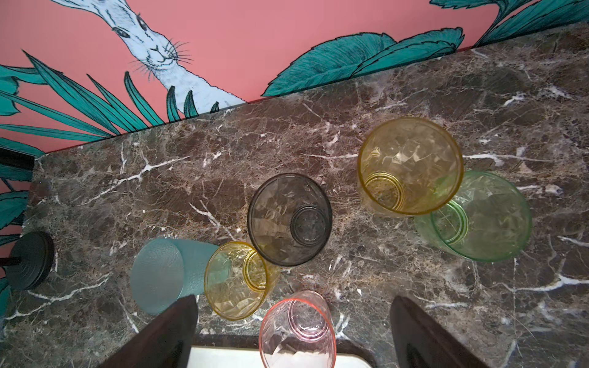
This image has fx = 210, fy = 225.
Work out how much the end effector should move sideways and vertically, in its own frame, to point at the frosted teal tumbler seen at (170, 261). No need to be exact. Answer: The gripper should go 15cm to the left and 9cm down.
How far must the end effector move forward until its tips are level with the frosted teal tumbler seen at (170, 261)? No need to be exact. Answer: It's 12cm.
